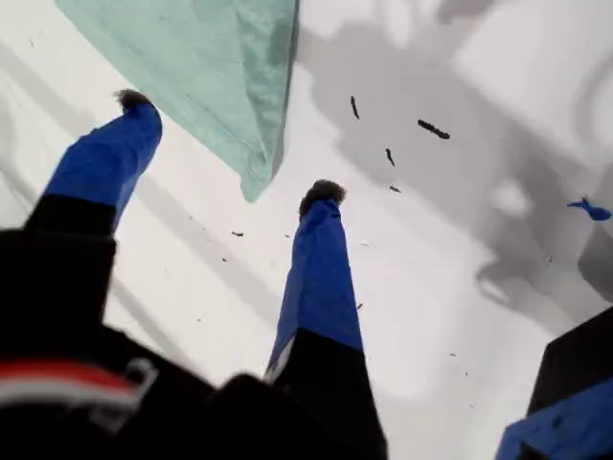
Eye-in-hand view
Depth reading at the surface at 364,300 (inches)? The surface at 364,300 sits about 10.2 inches away.
